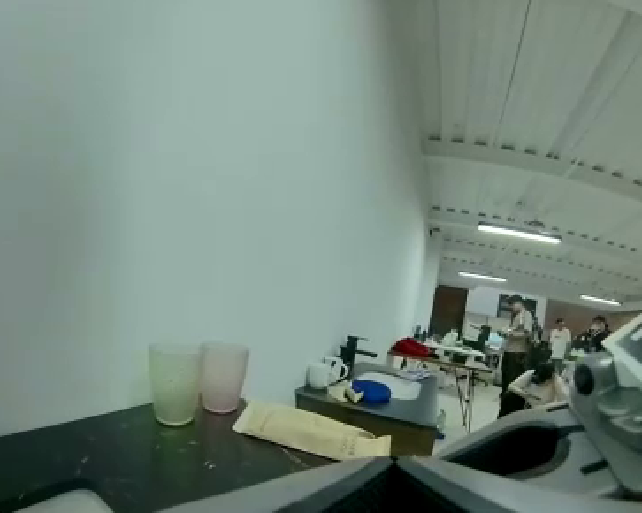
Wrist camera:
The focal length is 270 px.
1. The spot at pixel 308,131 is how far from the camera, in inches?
about 29.9 inches
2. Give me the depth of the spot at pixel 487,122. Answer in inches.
about 82.3 inches
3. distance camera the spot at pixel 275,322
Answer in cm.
about 71.3 centimetres
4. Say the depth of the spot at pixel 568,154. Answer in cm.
about 190.0 centimetres
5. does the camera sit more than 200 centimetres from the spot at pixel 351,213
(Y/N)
N
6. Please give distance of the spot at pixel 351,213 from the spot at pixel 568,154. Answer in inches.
about 97.4 inches
